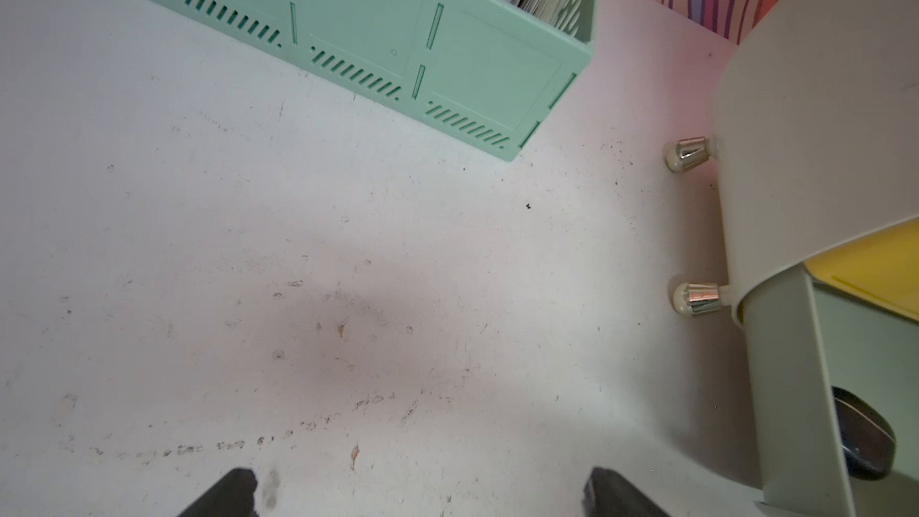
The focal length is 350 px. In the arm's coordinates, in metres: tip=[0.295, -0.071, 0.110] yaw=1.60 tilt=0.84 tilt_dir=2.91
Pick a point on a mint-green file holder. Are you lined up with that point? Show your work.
Mint-green file holder: at (438, 50)
Where the gripper would land if lowered straight down: (370, 457)
Error right in the picture: about 0.022 m
Error up in the picture: about 0.204 m
Picture right, in the arm's axes = (cos(yaw), sin(yaw)) = (cos(1.60), sin(1.60)) = (-0.029, 1.000)
Picture up, in the arm's axes = (-sin(yaw), cos(yaw)) = (-1.000, -0.029)
Move = error right * picture right + error up * picture up = 0.022 * (-0.029, 1.000) + 0.204 * (-1.000, -0.029) = (-0.205, 0.016) m
Target = tip + move = (0.295, -0.071) + (-0.205, 0.016) = (0.090, -0.055) m
Distance to move = sqrt((-0.205)^2 + 0.016^2) = 0.206 m
Lined up (within 0.02 m)? 0.206 >= 0.02, so no
